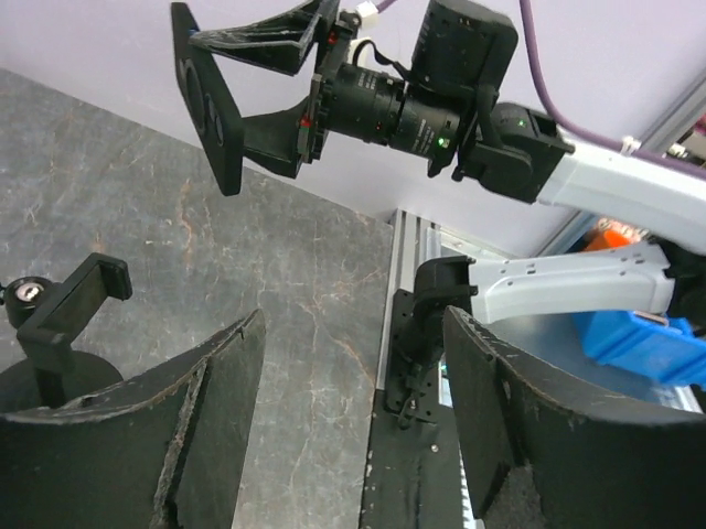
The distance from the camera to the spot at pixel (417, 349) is 538 mm.
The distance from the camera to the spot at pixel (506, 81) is 631 mm.
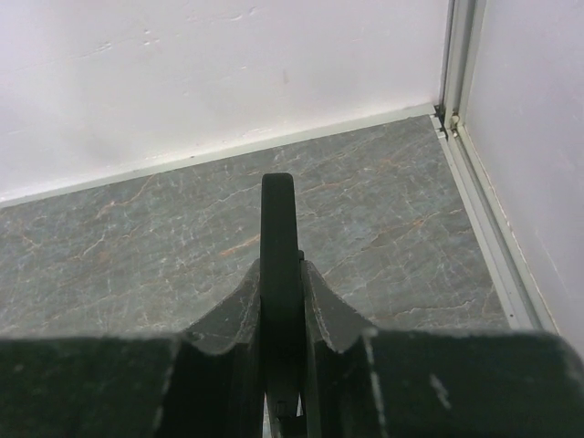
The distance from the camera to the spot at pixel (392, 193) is 430 mm.
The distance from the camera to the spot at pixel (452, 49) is 427 mm.
